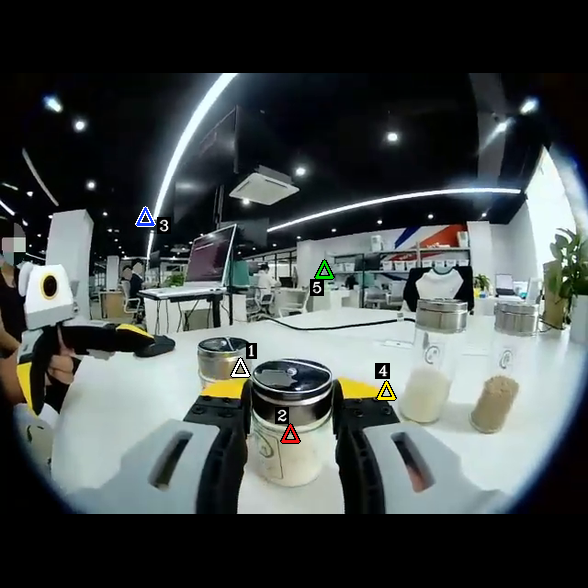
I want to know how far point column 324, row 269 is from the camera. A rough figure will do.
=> About 5.8 m
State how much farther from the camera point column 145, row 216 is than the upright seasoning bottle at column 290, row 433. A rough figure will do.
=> About 3.7 m
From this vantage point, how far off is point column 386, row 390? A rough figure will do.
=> About 0.2 m
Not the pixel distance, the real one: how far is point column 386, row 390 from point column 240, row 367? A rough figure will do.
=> About 0.2 m
